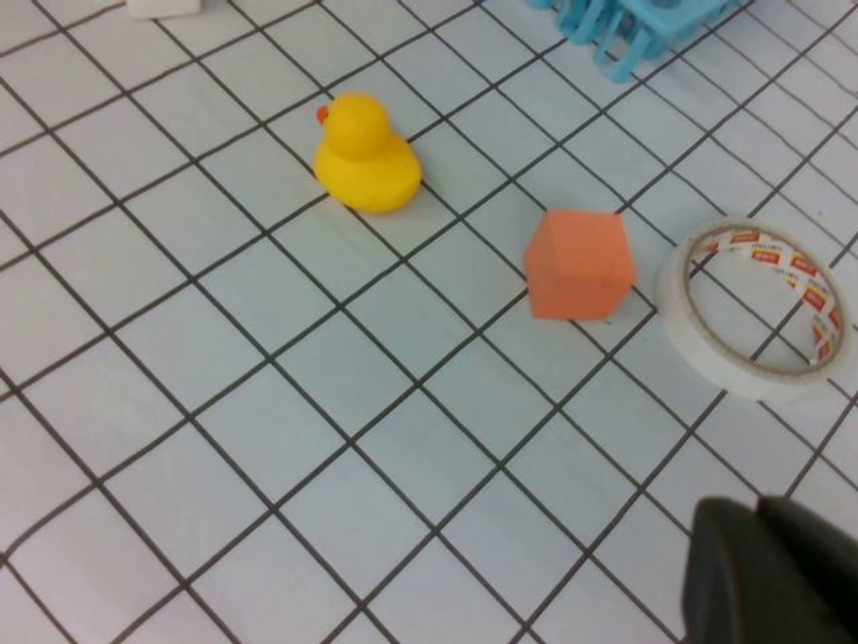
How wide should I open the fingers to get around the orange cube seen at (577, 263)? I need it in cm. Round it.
Roughly 5 cm.
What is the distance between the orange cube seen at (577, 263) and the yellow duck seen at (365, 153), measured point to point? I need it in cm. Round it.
Around 11 cm, point to point.
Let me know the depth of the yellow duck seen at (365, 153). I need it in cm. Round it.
The depth is 37 cm.
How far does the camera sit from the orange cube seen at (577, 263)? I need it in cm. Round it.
35 cm, roughly.
